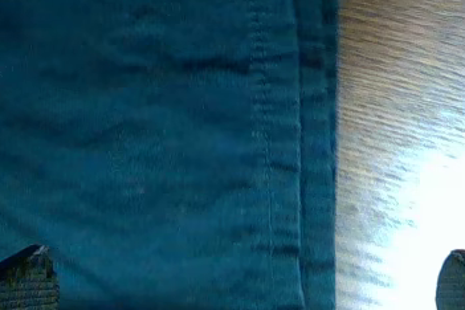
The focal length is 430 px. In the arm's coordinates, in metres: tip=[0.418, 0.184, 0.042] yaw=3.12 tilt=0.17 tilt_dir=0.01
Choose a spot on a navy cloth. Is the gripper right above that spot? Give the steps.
Navy cloth: pixel (81, 19)
Where the gripper would land: (272, 158)
Error right in the image ≈ -0.060 m
Error up in the image ≈ 0.043 m
Image right, in the arm's axes = (cos(yaw), sin(yaw)) = (cos(3.12), sin(3.12)) = (-1.000, 0.022)
Image up, in the arm's axes = (-sin(yaw), cos(yaw)) = (-0.022, -1.000)
Move = error right × image right + error up × image up = -0.060 × (-1.000, 0.022) + 0.043 × (-0.022, -1.000) = (0.059, -0.044) m
Goal = tip + move = (0.418, 0.184) + (0.059, -0.044) = (0.477, 0.140) m
Length of the move = √(0.059² + (-0.044)²) = 0.074 m
Lined up (within 0.02 m)? 0.074 ≥ 0.02, so no
